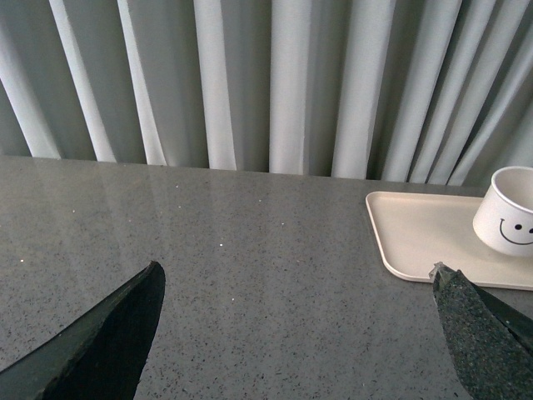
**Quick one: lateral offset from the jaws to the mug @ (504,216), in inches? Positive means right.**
+11.0

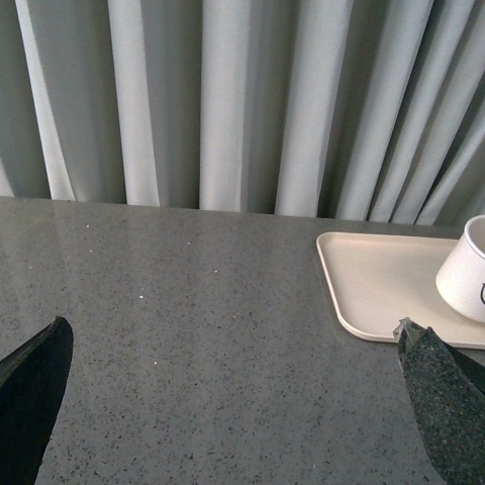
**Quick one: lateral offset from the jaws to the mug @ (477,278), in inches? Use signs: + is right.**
+10.9

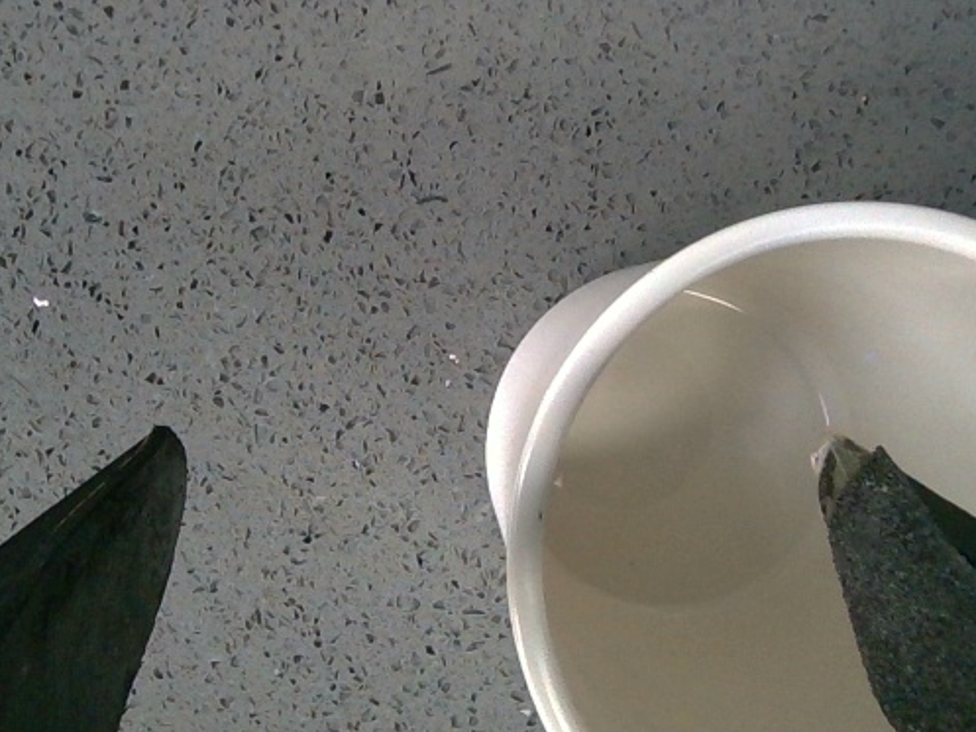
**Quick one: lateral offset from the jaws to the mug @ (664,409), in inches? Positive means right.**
+1.8

